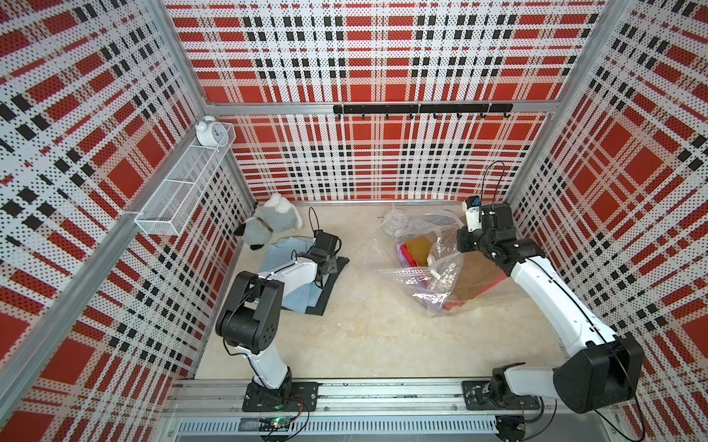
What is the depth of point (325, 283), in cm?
93.0
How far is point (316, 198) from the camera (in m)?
1.28
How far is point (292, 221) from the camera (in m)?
1.08
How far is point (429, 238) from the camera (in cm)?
94.4
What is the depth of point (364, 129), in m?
1.01
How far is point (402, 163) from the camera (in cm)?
114.3
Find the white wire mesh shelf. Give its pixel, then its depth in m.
(169, 211), 0.698 m
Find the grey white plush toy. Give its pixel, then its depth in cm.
(278, 213), 107.8 cm
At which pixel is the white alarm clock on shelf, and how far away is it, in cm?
(210, 133), 81.1 cm
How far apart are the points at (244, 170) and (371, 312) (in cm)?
78.3
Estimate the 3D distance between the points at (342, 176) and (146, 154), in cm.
67.8
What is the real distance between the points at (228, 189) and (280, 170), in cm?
22.1
